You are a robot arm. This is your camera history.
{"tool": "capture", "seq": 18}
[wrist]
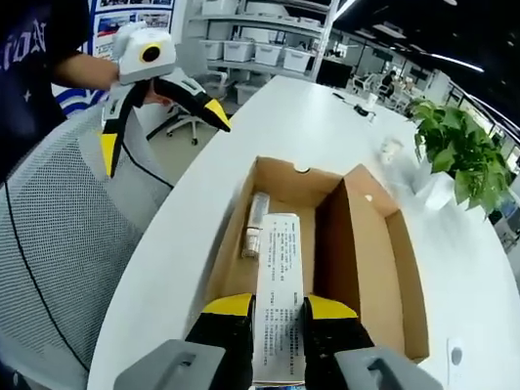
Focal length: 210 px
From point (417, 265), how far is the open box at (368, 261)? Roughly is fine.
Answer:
126 millimetres
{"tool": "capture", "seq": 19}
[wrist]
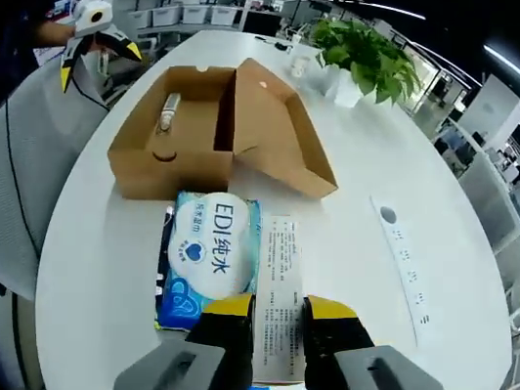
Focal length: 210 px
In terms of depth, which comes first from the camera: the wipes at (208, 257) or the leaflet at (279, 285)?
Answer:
the leaflet
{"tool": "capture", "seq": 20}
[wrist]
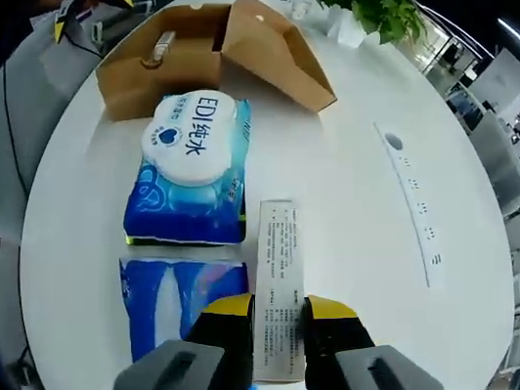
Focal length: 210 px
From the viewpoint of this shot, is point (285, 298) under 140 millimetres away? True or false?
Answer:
true
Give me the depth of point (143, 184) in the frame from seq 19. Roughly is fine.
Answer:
233 millimetres
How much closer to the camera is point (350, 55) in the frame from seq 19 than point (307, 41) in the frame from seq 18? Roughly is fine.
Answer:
3911 millimetres
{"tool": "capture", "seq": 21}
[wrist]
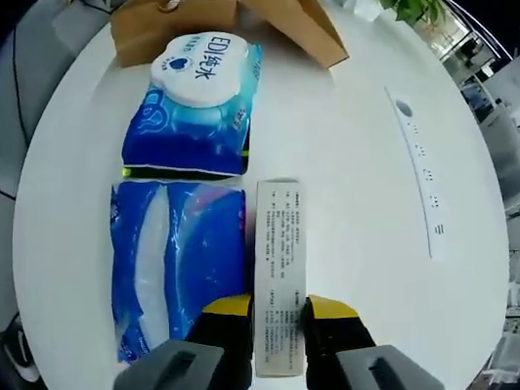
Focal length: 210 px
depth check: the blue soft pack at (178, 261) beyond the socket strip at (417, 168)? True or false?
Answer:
false
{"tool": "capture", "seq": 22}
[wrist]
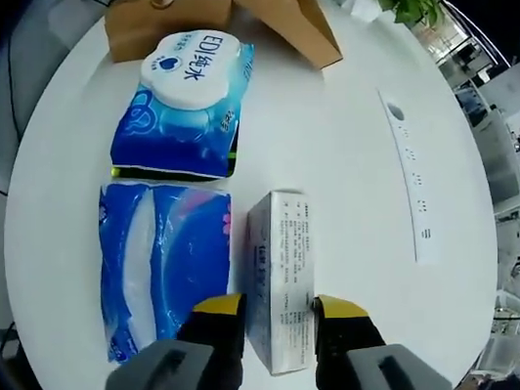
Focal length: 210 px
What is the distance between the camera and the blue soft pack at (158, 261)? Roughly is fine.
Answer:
97 millimetres
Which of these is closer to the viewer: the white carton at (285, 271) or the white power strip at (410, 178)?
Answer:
the white carton
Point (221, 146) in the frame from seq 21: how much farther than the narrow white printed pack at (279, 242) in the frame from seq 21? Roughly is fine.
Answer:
27 millimetres
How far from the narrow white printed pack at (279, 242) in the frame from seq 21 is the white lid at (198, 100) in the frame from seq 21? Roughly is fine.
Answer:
101 millimetres
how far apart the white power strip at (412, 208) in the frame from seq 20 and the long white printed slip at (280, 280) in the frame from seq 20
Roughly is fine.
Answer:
251 millimetres
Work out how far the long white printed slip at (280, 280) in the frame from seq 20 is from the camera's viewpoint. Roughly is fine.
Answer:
111 millimetres
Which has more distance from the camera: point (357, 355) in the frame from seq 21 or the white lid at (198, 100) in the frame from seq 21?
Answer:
the white lid at (198, 100) in the frame from seq 21
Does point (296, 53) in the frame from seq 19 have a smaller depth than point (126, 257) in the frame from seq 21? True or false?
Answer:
false
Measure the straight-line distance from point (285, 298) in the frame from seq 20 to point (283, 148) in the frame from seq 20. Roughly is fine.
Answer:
181 millimetres
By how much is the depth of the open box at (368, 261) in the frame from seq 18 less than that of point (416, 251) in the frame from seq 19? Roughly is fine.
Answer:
66 millimetres
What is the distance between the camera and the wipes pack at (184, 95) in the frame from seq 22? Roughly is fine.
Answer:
117 millimetres
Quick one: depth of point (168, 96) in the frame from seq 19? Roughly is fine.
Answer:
395 millimetres
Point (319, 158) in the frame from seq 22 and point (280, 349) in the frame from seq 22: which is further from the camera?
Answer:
point (319, 158) in the frame from seq 22
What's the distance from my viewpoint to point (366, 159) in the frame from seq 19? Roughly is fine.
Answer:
439 millimetres
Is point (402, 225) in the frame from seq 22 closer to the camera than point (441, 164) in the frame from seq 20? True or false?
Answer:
true
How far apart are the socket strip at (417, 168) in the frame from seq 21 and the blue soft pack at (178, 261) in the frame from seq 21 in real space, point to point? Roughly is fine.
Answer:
314 millimetres
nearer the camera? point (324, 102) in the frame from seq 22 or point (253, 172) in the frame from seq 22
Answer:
point (253, 172) in the frame from seq 22
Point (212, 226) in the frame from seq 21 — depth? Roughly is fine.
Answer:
113 millimetres
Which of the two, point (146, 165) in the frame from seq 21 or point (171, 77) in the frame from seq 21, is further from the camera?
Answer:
point (146, 165) in the frame from seq 21
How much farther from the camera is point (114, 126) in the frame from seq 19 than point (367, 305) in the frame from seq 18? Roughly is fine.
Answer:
159 millimetres
